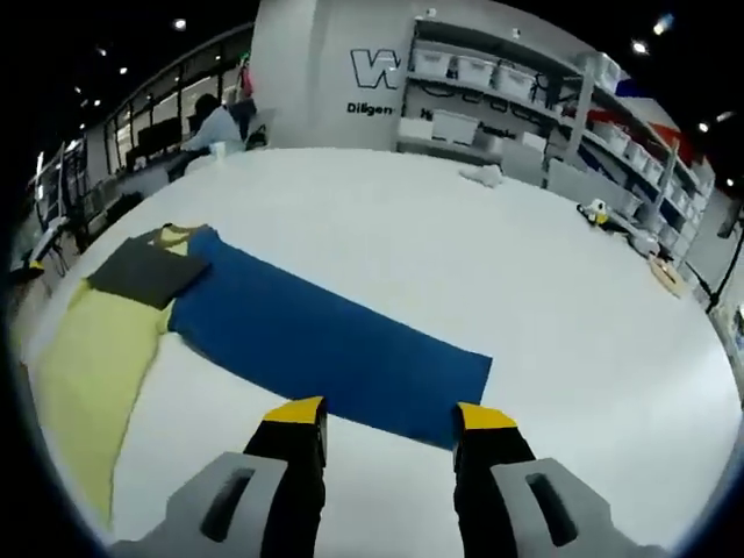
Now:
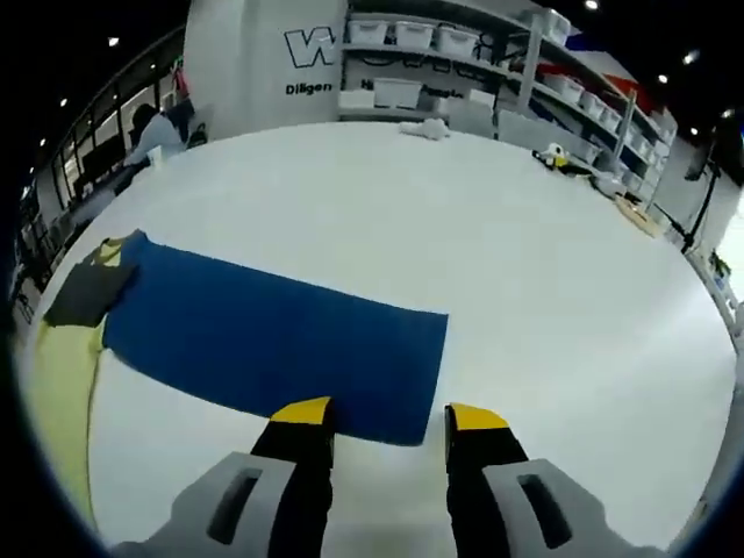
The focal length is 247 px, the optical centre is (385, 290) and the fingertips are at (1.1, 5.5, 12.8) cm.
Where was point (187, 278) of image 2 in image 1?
[259, 284]
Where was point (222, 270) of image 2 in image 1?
[291, 282]
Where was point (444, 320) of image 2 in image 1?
[488, 362]
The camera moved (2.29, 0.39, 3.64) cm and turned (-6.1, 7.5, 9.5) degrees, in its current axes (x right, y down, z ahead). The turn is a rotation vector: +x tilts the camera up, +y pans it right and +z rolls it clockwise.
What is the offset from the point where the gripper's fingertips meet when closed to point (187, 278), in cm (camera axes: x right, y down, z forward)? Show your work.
Match in image 1: (259, 284)
Lens distortion: too large to triangulate
Estimated depth ≈ 17.4 cm
Right of the camera ≈ -18.5 cm
Down from the camera ≈ -1.2 cm
From the fingertips = (right, down, depth) - fingertips = (-18.5, -1.2, 17.4) - (1.1, 5.5, 12.8) = (-19.6, -6.7, 4.6) cm
Between the fingers? no
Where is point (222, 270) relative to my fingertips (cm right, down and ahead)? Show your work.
Match in image 1: (291, 282)
Lens distortion: too large to triangulate
Estimated depth ≈ 18.4 cm
Right of the camera ≈ -14.6 cm
Down from the camera ≈ -1.8 cm
From the fingertips = (right, down, depth) - fingertips = (-14.6, -1.8, 18.4) - (1.1, 5.5, 12.8) = (-15.7, -7.3, 5.6) cm
Between the fingers? no
